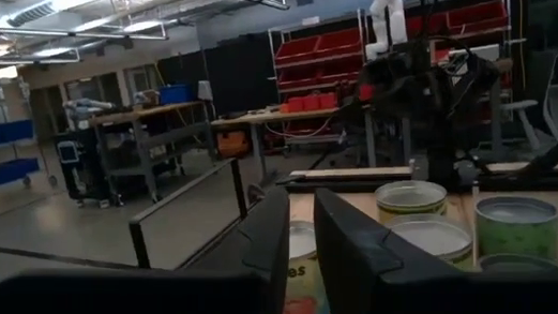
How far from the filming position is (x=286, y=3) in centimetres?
496.1

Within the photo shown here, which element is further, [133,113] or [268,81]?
[268,81]

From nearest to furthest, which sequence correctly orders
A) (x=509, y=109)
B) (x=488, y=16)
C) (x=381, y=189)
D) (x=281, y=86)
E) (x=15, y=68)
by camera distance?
(x=381, y=189) → (x=509, y=109) → (x=488, y=16) → (x=281, y=86) → (x=15, y=68)

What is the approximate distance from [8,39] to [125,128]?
8.548 ft

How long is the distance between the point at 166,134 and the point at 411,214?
389.7cm

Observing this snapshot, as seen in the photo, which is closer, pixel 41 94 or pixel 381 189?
pixel 381 189

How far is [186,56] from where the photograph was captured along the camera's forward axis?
16.391 ft

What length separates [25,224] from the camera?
12.196ft

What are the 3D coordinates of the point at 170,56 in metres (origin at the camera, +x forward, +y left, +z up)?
(5.102, 1.615, 1.503)

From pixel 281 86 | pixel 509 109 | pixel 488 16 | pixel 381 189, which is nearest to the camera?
pixel 381 189

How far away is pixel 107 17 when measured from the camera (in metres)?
4.894

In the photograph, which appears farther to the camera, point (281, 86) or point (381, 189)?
point (281, 86)

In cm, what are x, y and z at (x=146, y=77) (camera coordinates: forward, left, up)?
(512.8, 199.1, 118.9)

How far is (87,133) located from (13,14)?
207.5 centimetres

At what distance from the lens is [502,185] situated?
659 millimetres

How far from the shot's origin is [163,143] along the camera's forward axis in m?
3.917

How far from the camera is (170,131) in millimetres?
4081

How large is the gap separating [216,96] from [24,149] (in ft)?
9.229

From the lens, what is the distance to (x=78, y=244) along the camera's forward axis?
9.865 ft

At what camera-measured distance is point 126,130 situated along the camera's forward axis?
396.2 cm

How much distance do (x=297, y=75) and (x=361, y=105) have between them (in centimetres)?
368.2

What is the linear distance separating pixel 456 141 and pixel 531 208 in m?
0.412

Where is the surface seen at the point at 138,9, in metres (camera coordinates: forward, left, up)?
(4.843, 2.005, 2.112)
